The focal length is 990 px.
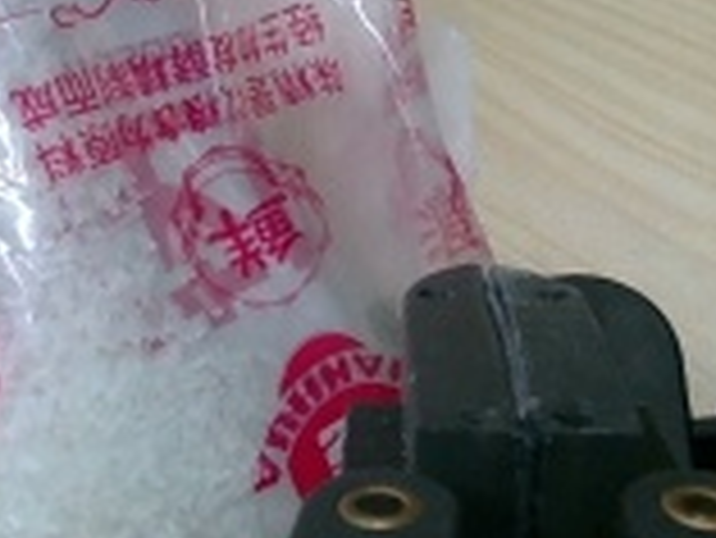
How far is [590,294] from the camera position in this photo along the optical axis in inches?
6.11

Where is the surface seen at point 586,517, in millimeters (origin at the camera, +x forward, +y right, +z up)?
(79, 18, -20)

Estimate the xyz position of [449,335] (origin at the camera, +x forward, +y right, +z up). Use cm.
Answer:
(9.5, 0.9, -0.6)

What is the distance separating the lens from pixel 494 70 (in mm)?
302

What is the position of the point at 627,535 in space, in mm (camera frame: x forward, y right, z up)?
(68, 19, -19)

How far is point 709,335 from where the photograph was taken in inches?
9.26

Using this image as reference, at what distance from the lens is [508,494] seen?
0.080 meters

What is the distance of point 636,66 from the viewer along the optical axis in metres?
0.287

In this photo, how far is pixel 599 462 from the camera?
0.079 meters

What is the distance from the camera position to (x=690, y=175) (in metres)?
0.261

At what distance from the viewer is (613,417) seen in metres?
0.081

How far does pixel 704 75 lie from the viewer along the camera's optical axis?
0.910ft
